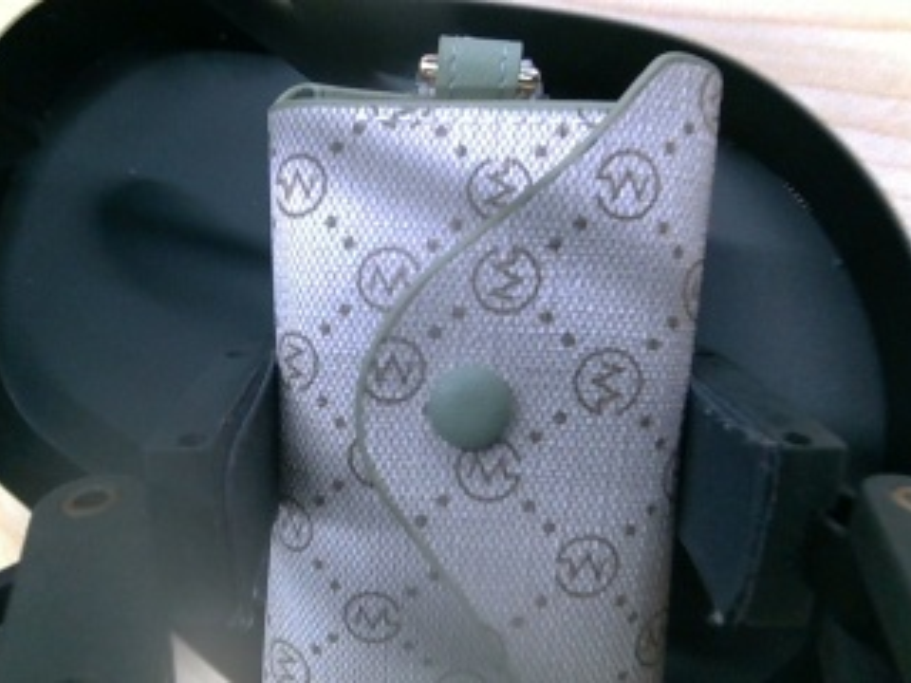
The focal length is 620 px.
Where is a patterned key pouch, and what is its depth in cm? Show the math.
Position in the image: (488, 220)
Edges: (280, 366), (687, 370)
Span in pixels = sqrt((687 - 280)**2 + (370 - 366)**2) = 407 px
Real span ~ 5.3 cm
Distance = focal length * real span / span in pixels = 620 * 5.3 / 407 = 8.1 cm
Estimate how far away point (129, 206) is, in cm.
20.9
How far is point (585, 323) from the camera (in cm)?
7.6
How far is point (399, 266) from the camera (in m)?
0.078
